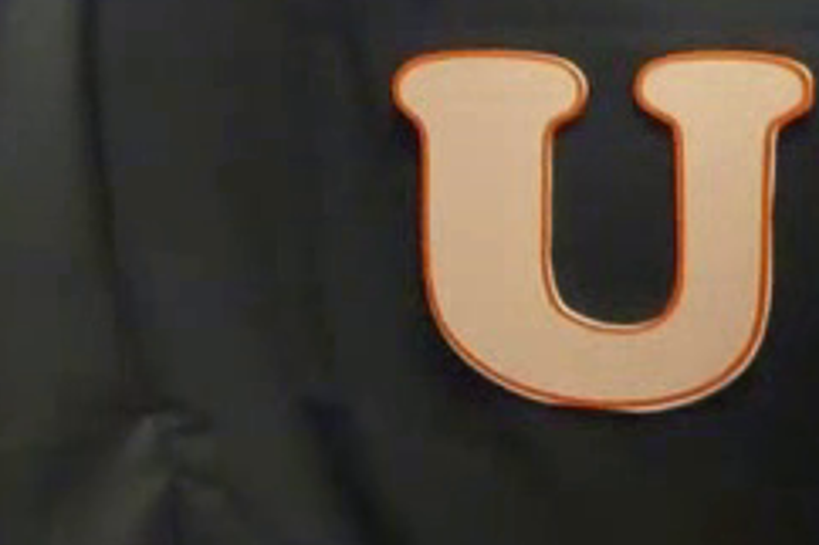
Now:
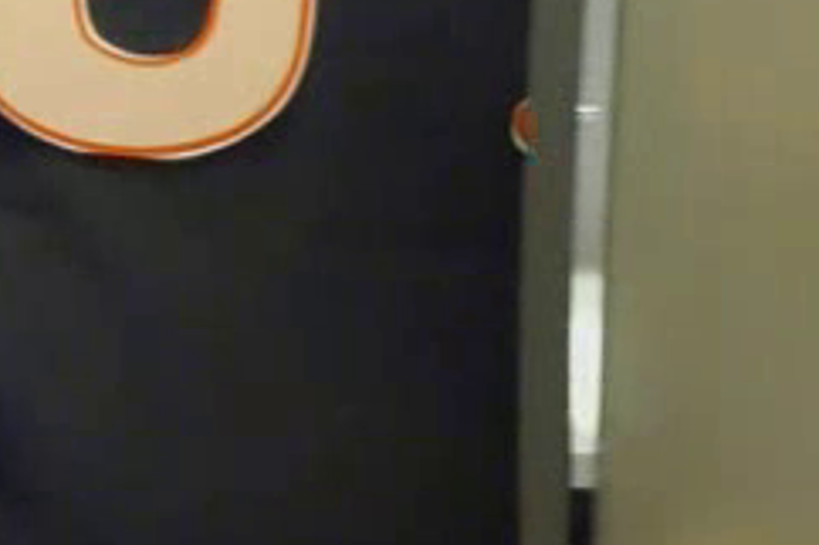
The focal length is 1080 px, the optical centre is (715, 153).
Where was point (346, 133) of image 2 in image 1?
[799, 390]
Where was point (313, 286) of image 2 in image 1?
[764, 515]
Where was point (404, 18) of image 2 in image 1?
out of view
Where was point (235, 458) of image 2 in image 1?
out of view
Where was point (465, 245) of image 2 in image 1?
out of view
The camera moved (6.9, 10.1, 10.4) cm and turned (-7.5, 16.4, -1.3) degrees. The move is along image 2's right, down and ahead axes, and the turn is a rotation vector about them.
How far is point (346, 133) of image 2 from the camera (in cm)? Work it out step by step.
Match in image 1: (799, 390)
Lens distortion: too large to triangulate
Estimated depth ≈ 63.6 cm
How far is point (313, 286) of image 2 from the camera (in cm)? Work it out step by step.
Match in image 1: (764, 515)
Lens distortion: too large to triangulate
Estimated depth ≈ 64.9 cm
